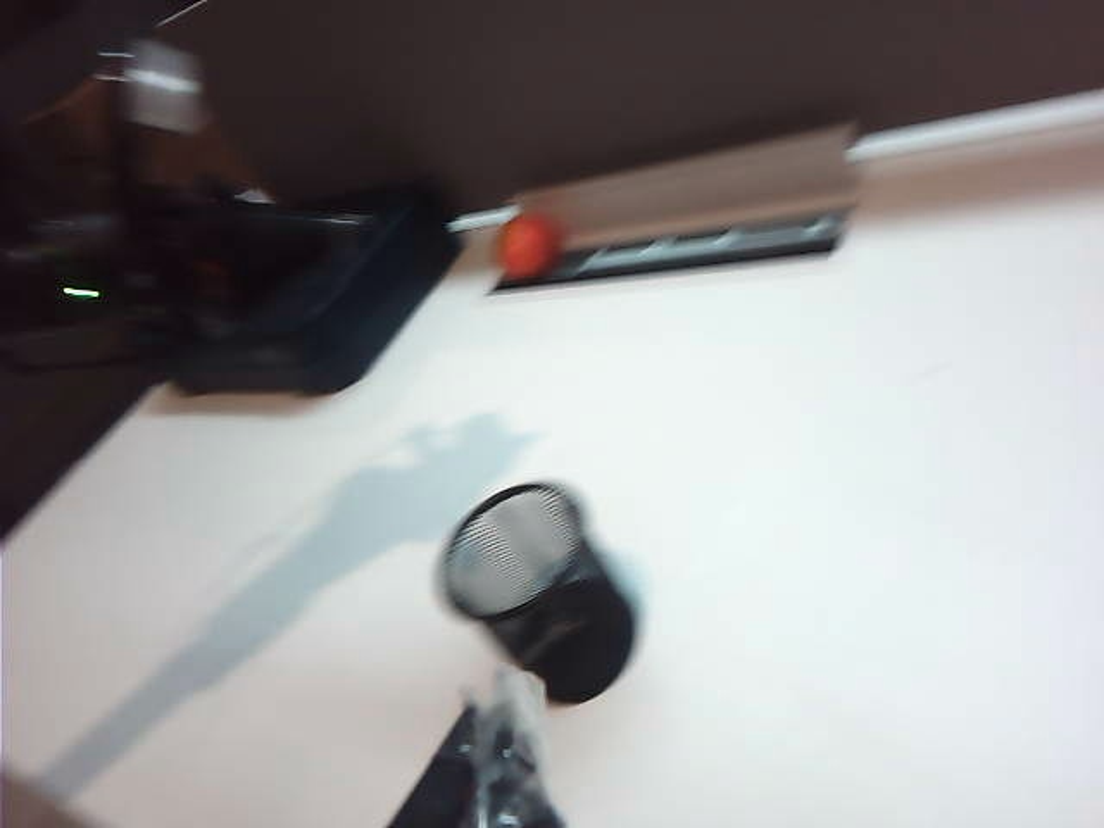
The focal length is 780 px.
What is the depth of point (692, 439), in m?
0.570
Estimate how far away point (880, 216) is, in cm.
65.4
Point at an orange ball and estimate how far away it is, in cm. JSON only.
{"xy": [530, 240], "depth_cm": 81.7}
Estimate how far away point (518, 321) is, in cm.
79.0
